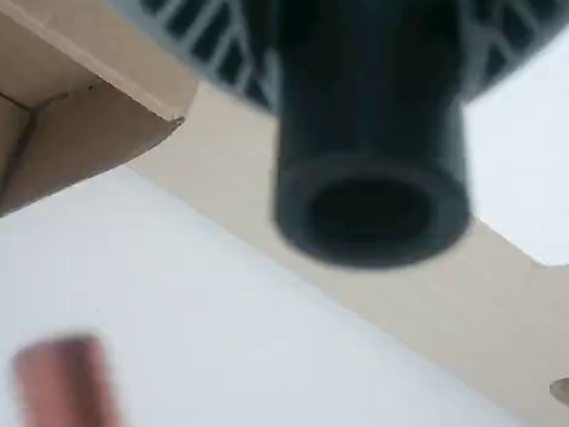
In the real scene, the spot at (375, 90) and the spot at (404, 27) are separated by 0.6 in, point to point.
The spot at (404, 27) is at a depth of 4.2 in.
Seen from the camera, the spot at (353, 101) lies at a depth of 4.0 in.
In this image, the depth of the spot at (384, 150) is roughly 3.9 in.
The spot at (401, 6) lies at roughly 4.3 in from the camera.
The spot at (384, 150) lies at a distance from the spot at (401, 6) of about 1.3 in.
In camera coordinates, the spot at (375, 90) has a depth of 4.0 in.
